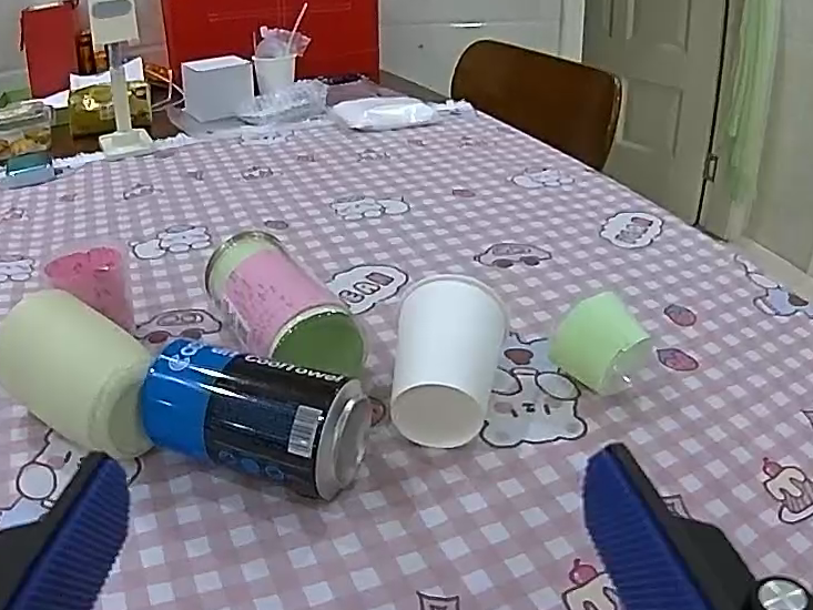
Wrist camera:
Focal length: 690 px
Q: Which direction, left or right, should a viewer glance to move from the pale yellow cup @ <70, 370> over to the pink-and-green jar in this picture?
A: Right
Q: Is the pink-and-green jar's pixel column index in the image lower than the white paper cup @ <446, 362>'s?
A: Yes
